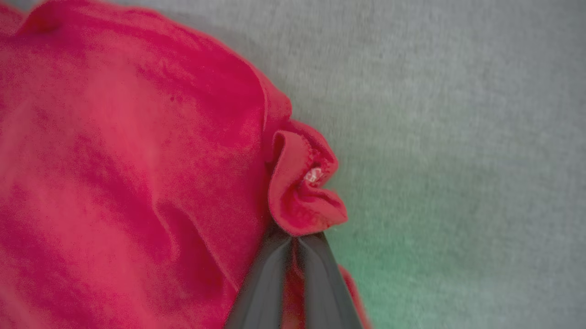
Query: How far does the camera sit from pixel (482, 243)?
Result: 115 mm
Query: how far between pixel (365, 112) and pixel (278, 28)
Result: 62 mm
Query: Report the point-to-point distance between pixel (192, 16) and pixel (513, 164).
Result: 189 mm
Query: please estimate depth for pixel (513, 164)
Result: 116 mm
Query: Tell me how far it is between pixel (522, 263) and pixel (474, 53).
Result: 119 mm
Query: Depth estimate for pixel (474, 53), please.
Result: 117 mm
